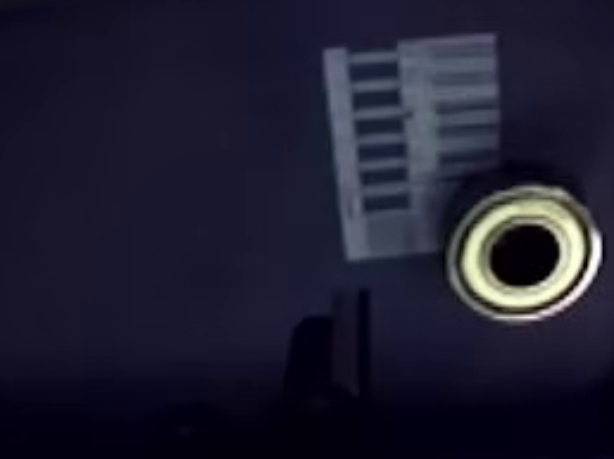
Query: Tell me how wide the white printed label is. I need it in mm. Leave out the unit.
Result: 35
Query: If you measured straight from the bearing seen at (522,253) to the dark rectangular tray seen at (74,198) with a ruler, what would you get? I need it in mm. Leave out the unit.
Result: 102
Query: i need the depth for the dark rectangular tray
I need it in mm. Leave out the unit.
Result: 201
